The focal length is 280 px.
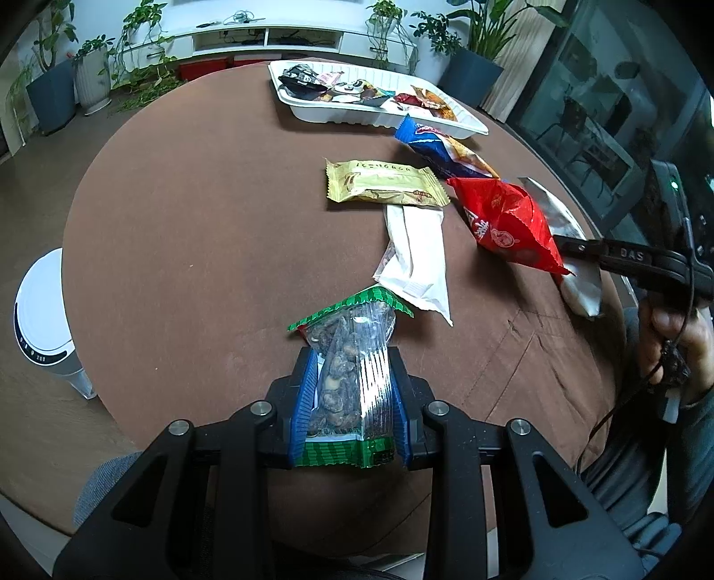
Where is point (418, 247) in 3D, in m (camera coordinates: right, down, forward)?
(0.044, -0.028, 0.173)

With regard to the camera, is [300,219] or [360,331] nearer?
[360,331]

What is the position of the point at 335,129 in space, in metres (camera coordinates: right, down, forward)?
(-0.015, -0.171, 0.257)

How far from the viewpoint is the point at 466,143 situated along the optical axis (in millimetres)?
323

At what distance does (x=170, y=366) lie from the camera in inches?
4.47

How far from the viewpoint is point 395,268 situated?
0.515ft

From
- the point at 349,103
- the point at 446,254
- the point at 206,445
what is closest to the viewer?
the point at 206,445

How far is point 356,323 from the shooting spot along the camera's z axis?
11.6 centimetres

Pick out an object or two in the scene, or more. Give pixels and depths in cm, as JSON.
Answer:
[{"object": "brown round table", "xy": [201, 214], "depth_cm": 16.4}, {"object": "white tray", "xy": [321, 117], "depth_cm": 24.2}]

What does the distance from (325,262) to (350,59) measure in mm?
2199

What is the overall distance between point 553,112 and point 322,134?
3.391 metres

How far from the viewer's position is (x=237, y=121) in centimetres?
23.6

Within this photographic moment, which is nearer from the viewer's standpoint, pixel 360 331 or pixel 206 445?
pixel 206 445

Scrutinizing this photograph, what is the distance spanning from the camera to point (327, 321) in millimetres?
122

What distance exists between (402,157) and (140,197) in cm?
24.3

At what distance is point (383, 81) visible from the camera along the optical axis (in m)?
0.362

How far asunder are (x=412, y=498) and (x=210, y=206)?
0.706 feet

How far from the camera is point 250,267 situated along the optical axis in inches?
6.01
